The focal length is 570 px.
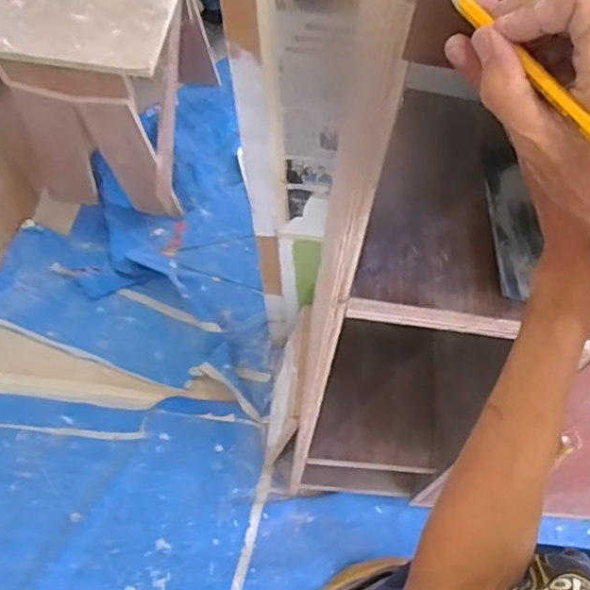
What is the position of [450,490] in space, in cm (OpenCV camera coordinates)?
(10.8, 13.6, 37.4)

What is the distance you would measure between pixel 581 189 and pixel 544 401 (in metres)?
0.142

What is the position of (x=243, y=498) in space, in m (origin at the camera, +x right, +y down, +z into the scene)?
(-0.121, 0.498, 1.378)

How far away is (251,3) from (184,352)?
3.369 feet

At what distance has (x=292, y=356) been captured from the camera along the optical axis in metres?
1.286

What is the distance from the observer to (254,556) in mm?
1318

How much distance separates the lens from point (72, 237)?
186.9 cm

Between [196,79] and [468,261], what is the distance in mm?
1746

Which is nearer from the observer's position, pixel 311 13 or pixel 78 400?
pixel 311 13

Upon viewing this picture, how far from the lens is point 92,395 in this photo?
1.575 m

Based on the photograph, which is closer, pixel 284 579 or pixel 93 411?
pixel 284 579

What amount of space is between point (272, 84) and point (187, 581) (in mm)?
1081

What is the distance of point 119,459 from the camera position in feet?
4.815

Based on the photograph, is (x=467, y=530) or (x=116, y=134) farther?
(x=116, y=134)

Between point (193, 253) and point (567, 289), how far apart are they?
152.6cm

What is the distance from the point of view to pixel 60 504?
1.403 meters

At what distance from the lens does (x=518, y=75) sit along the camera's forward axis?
26.7 cm

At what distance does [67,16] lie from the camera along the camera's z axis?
153.9 cm

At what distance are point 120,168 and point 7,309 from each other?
0.498m

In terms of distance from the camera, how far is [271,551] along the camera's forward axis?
4.338 ft

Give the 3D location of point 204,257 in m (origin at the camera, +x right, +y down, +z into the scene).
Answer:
(-0.259, -0.103, 1.786)

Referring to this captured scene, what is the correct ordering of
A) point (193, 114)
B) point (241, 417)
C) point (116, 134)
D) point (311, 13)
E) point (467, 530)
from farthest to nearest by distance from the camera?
point (193, 114) > point (116, 134) > point (241, 417) > point (311, 13) > point (467, 530)

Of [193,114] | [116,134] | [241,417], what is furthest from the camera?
[193,114]
